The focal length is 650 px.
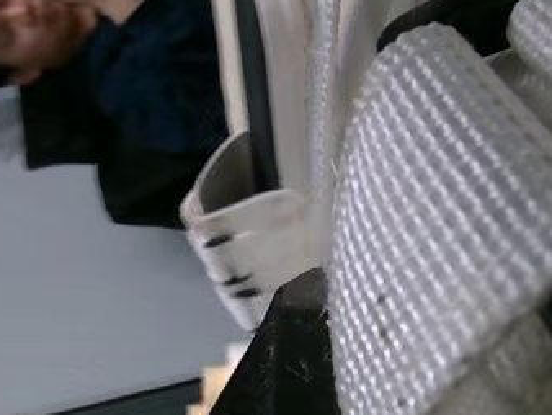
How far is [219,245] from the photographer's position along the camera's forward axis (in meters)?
0.299

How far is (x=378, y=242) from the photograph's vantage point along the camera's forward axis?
2.19 inches

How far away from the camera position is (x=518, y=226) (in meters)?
0.050

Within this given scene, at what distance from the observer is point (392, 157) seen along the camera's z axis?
0.182ft

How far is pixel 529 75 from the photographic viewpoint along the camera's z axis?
5.6 cm

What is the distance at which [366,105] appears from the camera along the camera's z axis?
0.060 meters

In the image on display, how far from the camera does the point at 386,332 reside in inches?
2.13
